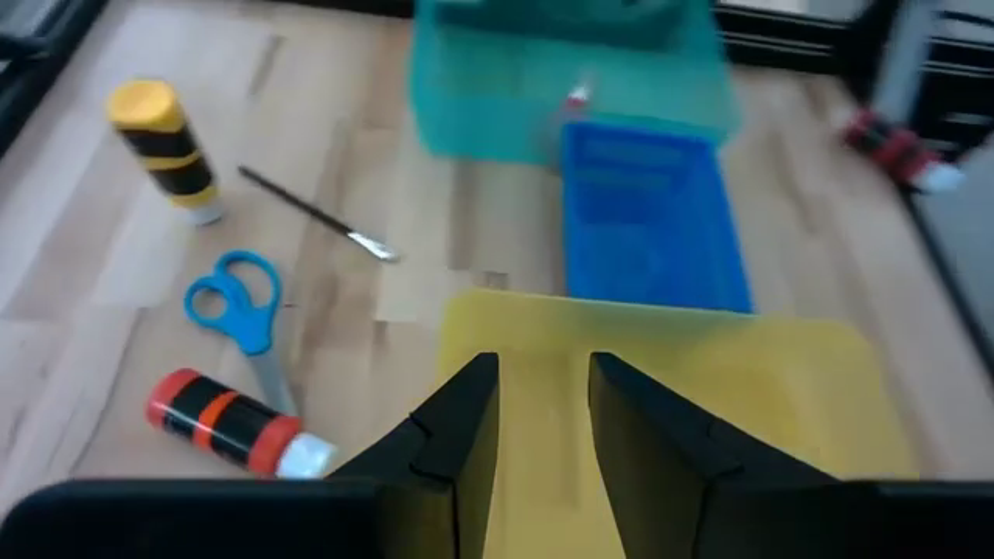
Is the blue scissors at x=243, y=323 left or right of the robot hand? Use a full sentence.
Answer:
To center on the blue scissors at x=243, y=323, the arm must translate left.
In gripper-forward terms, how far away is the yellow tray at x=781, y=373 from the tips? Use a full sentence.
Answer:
The gripper's remaining advance to be level with the yellow tray at x=781, y=373 is 20.5 centimetres.
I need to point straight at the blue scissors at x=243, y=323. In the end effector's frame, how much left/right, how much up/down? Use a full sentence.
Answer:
In gripper coordinates, pointing the fingers straight at the blue scissors at x=243, y=323 calls for a shift of 17.1 centimetres left and 7.4 centimetres down.
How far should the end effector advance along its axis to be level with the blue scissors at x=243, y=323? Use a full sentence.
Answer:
Ignoring sideways offset, the blue scissors at x=243, y=323 is ahead of the fingertips along the gripper's pointing direction by 18.7 centimetres.
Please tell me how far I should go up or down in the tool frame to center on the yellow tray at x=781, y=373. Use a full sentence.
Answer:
The gripper's vertical error to the yellow tray at x=781, y=373, expressed in its own frame, is 11.9 centimetres down.
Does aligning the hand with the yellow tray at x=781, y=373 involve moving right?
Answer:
Yes.
